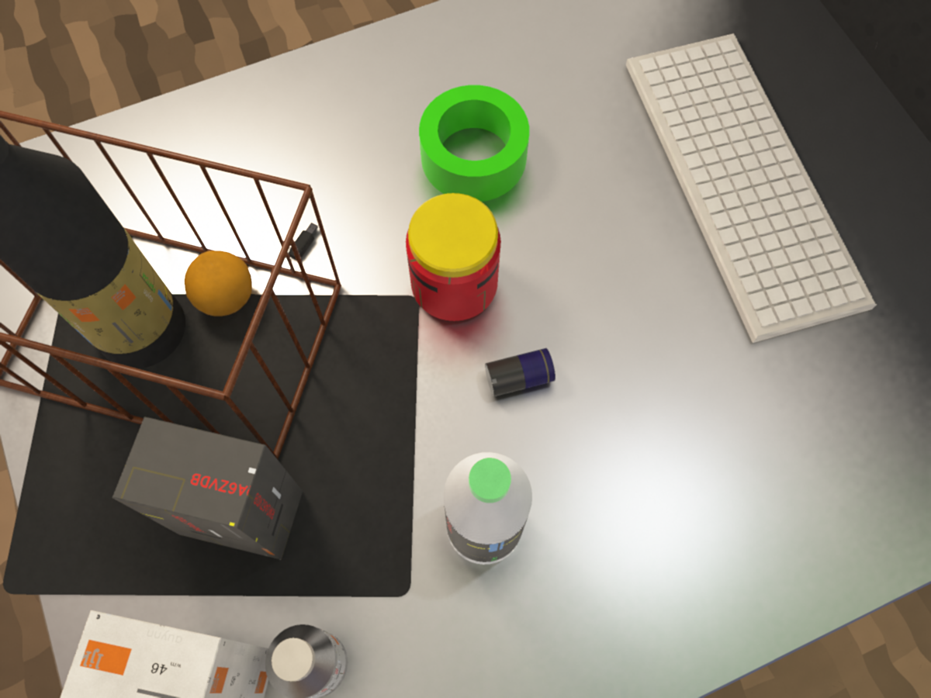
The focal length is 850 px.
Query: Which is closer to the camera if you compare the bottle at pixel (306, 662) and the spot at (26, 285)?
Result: the bottle at pixel (306, 662)
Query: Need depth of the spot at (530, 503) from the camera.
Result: around 64.7 cm
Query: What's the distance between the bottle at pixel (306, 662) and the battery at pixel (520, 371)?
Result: around 31.8 cm
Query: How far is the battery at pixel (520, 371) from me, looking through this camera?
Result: around 79.4 cm
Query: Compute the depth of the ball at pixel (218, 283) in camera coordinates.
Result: around 79.7 cm
